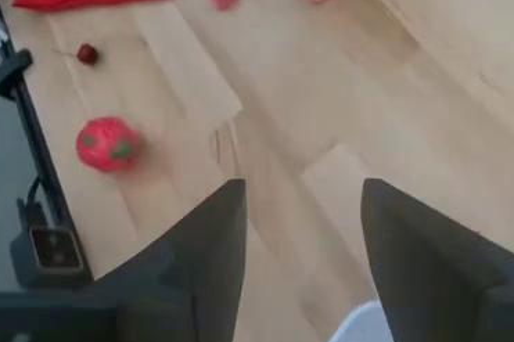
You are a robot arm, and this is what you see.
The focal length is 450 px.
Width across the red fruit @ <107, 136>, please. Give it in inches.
Best guess: 2.1 in.
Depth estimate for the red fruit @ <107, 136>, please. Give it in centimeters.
38.1 cm, roughly.
